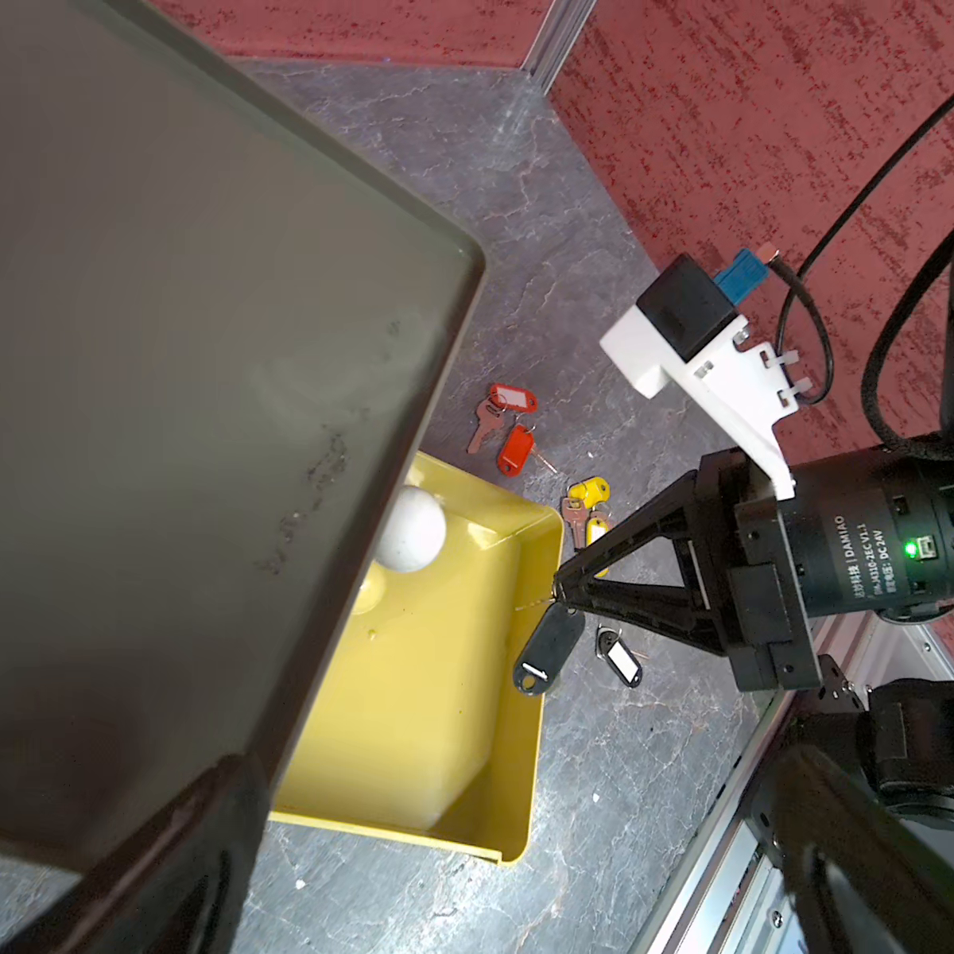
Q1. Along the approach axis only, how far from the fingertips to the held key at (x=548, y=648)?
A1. 13.6 centimeters.

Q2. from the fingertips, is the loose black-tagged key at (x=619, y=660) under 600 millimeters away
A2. Yes.

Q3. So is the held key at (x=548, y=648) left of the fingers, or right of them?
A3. Right.

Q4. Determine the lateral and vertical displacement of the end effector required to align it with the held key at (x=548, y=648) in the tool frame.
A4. Right: 1.5 centimeters; down: 10.2 centimeters.

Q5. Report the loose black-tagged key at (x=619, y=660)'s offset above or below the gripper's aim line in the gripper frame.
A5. Down: 23.2 centimeters.

